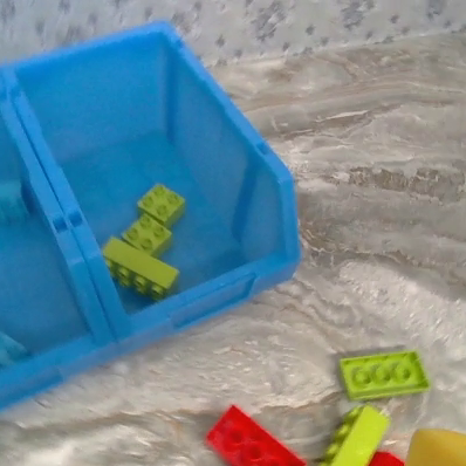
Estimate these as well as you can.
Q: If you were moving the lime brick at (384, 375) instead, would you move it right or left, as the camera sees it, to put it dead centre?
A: left
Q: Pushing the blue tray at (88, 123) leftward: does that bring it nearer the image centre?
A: no
